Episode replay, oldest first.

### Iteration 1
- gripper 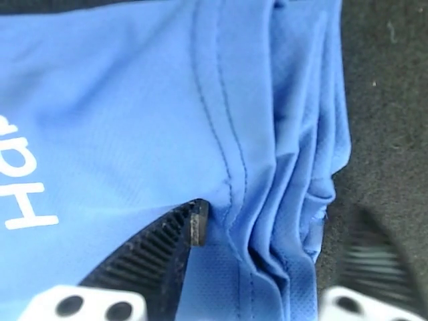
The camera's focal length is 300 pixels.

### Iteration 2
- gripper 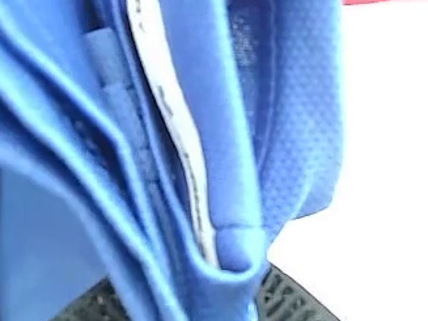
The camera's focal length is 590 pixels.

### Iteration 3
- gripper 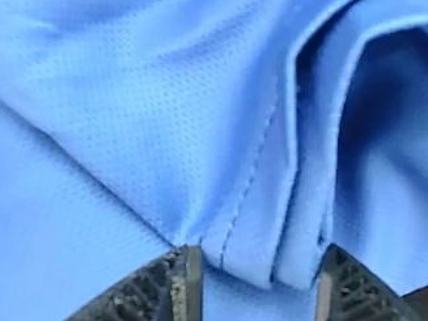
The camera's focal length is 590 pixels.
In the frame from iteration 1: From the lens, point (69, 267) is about 13.2 cm away.
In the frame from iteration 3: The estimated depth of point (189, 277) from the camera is 12.0 cm.
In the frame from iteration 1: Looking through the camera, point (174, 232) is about 10.5 cm away.
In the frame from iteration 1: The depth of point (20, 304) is 13.2 cm.
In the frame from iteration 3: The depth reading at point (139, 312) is 10.7 cm.
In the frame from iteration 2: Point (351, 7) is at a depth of 23.8 cm.
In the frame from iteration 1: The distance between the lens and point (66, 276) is 13.2 cm.
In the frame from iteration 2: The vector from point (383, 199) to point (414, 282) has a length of 3.5 cm.
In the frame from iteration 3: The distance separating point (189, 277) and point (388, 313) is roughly 3.9 cm.
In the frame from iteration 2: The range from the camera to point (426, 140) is 23.6 cm.
